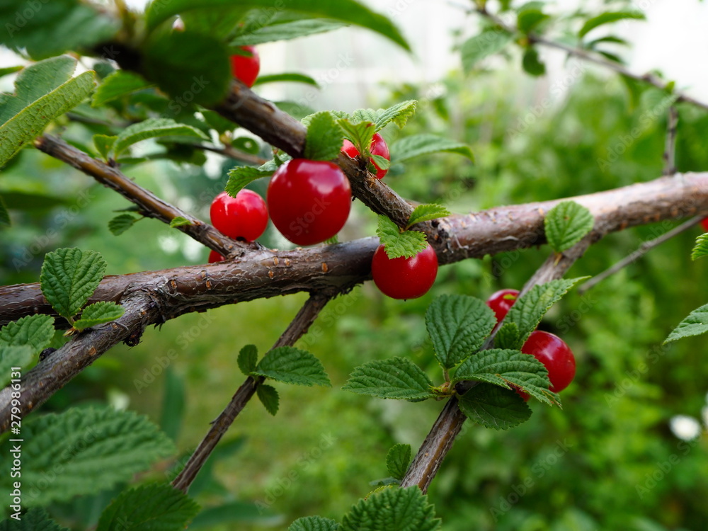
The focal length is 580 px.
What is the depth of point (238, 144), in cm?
16.1
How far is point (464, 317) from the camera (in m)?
0.111
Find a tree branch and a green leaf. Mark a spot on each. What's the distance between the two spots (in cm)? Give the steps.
Tree branch: pixel (139, 195), depth ≈ 11.8 cm
Green leaf: pixel (507, 372), depth ≈ 9.7 cm
Gap in the image plane ≈ 7.7 cm
Depth gap = 11.8 − 9.7 = 2.1 cm
Distance = √(gap in the image plane² + depth gap²) = √(7.7² + 2.1²) = 8.0 cm
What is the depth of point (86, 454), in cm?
8.0
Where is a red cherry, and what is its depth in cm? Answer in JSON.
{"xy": [309, 200], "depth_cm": 8.4}
